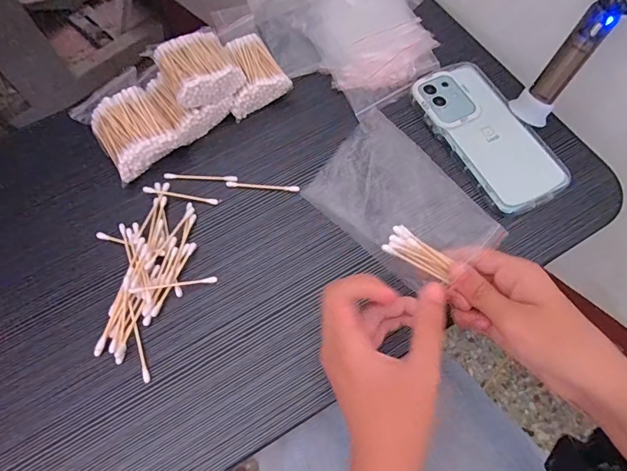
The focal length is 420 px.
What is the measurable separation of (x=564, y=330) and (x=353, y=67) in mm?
313

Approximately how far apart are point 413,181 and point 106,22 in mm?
1205

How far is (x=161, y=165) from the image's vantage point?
1.345 ft

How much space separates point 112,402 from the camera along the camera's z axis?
1.062ft

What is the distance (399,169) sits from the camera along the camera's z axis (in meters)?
0.286

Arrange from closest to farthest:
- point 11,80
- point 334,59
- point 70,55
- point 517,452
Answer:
point 517,452, point 334,59, point 11,80, point 70,55

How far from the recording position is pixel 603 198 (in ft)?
1.215

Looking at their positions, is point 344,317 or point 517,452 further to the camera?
point 517,452

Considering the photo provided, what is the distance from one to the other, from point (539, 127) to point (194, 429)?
0.410 m

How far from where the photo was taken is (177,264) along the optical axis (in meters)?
0.361

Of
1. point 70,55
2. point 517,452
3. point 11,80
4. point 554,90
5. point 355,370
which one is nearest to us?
point 355,370

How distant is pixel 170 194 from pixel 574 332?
0.338m

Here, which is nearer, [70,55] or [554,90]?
[554,90]

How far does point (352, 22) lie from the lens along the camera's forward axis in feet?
1.518

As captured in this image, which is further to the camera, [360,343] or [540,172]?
[540,172]

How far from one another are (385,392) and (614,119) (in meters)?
0.416

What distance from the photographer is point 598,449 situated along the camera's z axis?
0.900 ft

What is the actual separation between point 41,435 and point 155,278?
14.3 cm

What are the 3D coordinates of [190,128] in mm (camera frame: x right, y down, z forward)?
(-116, -100, 401)

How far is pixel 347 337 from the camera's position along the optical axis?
247 millimetres

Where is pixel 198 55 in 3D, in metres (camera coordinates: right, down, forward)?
(-0.107, -0.168, 0.400)

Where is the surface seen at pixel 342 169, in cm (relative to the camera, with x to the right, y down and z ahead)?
(2.0, -4.5, 28.8)

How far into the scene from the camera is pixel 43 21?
113.3 cm
